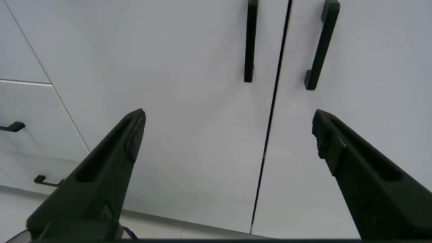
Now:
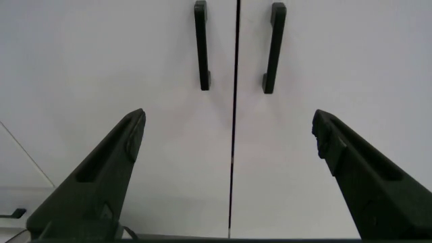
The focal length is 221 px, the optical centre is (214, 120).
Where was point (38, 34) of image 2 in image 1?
[101, 22]
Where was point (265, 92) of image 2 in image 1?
[307, 88]
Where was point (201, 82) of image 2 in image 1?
[245, 74]
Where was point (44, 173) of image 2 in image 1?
[86, 152]
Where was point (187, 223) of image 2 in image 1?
[211, 215]
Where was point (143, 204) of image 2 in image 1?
[170, 192]
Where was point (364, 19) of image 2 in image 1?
[423, 17]
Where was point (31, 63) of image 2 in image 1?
[90, 48]
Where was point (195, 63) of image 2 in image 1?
[240, 55]
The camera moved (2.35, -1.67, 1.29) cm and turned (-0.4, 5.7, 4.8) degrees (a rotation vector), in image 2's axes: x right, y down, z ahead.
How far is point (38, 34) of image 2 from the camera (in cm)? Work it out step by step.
Match in image 1: (101, 22)
Lens distortion: small
Without the rotation = (101, 22) rotated by (0.4, -5.7, -4.8) degrees = (63, 25)
Disparity in x = 63 - 38 = 25 px
Pixels from centre = 63 - 214 = -151 px
Depth = (focal length * move right - pixels from centre * move ahead) / disparity = (221 * 2.35 - (-151) * 1.29) / 25 = (519.35 - (-194.79)) / 25 = 714.14 / 25 = 28.6 cm
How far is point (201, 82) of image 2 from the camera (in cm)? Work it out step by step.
Match in image 1: (245, 74)
Lens distortion: small
Without the rotation = (245, 74) rotated by (0.4, -5.7, -4.8) degrees = (219, 71)
Disparity in x = 219 - 201 = 18 px
Pixels from centre = 219 - 214 = 5 px
Depth = (focal length * move right - pixels from centre * move ahead) / disparity = (221 * 2.35 - 5 * 1.29) / 18 = (519.35 - 6.45) / 18 = 512.9 / 18 = 28.5 cm
